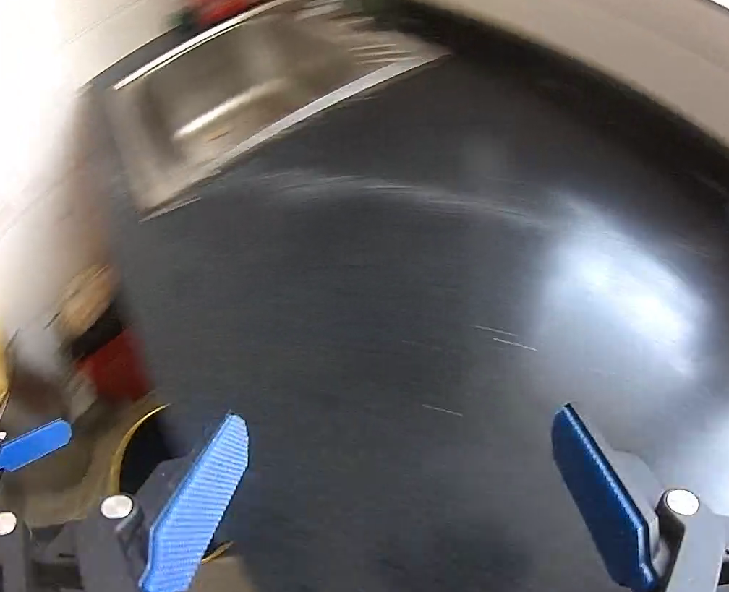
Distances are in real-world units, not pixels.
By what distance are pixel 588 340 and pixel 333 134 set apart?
329 millimetres

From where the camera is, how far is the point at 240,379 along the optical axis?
31.8 centimetres

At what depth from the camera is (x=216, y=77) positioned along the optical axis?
782mm

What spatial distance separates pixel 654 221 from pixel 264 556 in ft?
1.313

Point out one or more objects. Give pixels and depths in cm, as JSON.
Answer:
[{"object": "dark counter", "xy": [400, 293], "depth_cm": 33.1}]

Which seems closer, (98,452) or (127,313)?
(127,313)

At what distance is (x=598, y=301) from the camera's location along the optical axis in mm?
295

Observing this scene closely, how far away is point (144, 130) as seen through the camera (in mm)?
570

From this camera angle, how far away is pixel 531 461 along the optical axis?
0.248 meters

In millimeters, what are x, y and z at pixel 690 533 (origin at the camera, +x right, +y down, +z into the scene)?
(61, 46, 58)

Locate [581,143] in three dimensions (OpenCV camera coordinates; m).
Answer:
(0.214, -0.154, 0.386)

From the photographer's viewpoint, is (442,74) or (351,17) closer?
(442,74)

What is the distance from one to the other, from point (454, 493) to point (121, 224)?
1.445 ft

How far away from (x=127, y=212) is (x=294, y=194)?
21.8cm

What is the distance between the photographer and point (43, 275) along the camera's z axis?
1.031 m

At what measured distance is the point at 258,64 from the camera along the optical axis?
2.594 ft

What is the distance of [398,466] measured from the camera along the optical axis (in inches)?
10.40
